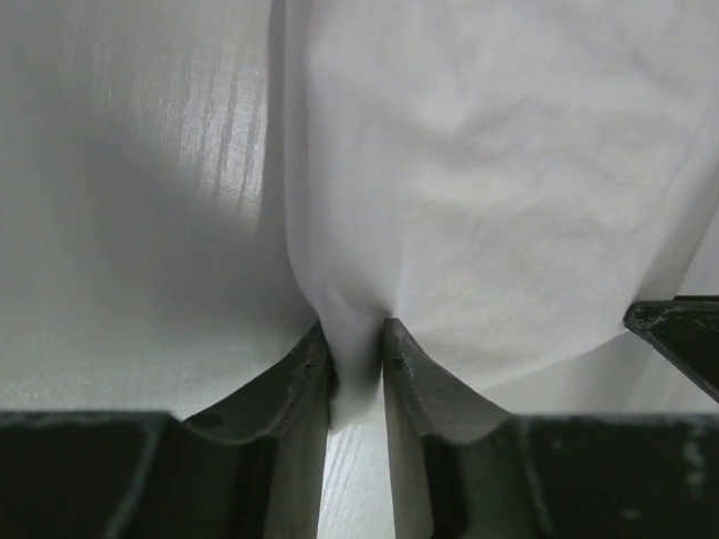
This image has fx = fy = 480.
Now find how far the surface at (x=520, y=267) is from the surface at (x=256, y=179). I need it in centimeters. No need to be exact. 11 centimeters.
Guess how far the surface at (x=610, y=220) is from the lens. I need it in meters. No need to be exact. 0.21 meters.
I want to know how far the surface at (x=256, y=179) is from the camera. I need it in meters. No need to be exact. 0.12 meters.
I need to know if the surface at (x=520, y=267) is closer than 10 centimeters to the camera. Nope.
